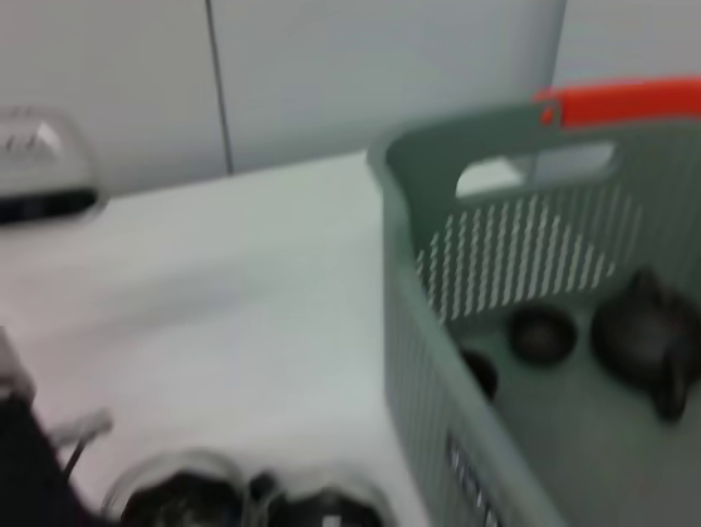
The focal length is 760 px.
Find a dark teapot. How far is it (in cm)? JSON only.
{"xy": [651, 337], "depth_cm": 51.2}
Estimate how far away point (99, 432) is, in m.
0.47
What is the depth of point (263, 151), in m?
0.75
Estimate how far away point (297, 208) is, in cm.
65.5
